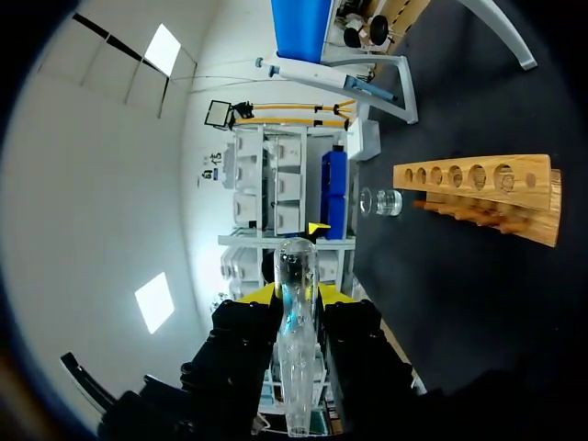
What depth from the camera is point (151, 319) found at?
1.49 metres

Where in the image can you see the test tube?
(297, 340)

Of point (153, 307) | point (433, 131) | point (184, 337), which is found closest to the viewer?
point (433, 131)

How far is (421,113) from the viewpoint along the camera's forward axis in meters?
0.28

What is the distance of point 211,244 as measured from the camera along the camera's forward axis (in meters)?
2.47

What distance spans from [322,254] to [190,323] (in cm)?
243.3

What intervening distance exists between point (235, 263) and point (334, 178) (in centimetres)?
132.1

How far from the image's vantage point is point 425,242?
0.29 meters

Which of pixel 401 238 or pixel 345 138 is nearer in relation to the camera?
pixel 401 238

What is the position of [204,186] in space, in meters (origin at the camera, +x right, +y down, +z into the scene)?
(-1.247, -0.381, 2.354)

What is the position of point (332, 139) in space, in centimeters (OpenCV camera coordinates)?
(42.2, -93.5, 225.3)

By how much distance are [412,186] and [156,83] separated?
8.519ft

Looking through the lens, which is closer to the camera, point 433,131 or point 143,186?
point 433,131

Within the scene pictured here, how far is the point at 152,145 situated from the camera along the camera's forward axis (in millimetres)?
1656

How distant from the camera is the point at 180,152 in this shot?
2.26 metres

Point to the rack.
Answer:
[481, 184]

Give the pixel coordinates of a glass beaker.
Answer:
(380, 203)

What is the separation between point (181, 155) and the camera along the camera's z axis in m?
2.29

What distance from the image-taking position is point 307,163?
2.32m

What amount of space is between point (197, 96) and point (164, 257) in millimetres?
2298
